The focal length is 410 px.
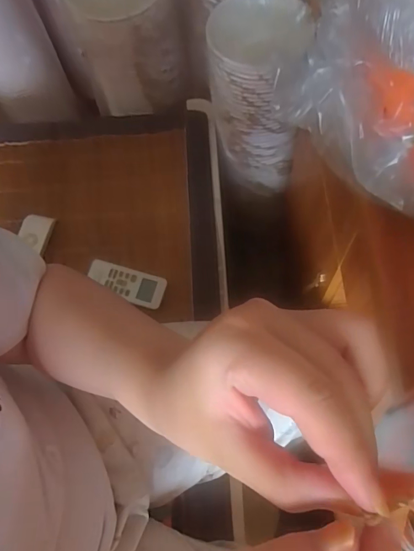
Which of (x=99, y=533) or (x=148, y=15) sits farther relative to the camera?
(x=148, y=15)

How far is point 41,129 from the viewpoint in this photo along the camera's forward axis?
852 millimetres

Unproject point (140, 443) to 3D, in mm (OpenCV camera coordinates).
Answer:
(-74, 195, 446)

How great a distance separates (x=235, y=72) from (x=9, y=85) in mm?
616

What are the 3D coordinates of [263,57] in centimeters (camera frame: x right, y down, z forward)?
(8.9, -31.8, 68.4)

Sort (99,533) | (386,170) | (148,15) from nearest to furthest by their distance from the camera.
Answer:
1. (386,170)
2. (99,533)
3. (148,15)

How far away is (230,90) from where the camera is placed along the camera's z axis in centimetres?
70.3

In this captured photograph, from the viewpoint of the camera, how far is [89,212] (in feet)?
2.48

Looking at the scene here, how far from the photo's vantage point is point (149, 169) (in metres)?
0.79

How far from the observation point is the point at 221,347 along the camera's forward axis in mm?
159

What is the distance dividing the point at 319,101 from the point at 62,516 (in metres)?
0.40

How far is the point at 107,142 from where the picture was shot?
2.670 feet

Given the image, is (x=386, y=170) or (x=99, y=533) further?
(x=99, y=533)

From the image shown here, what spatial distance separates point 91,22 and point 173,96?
0.19 m

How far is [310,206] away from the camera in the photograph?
2.957ft

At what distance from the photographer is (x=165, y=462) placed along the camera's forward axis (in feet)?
1.50

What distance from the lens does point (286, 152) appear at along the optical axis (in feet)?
2.67

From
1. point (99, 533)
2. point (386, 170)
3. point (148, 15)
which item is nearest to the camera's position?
point (386, 170)

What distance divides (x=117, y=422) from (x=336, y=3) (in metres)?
0.42

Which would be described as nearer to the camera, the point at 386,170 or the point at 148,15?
the point at 386,170

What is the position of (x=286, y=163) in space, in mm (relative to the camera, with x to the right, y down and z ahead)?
(159, -203, 845)

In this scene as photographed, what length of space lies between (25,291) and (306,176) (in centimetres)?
65.3

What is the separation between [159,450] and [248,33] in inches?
24.50
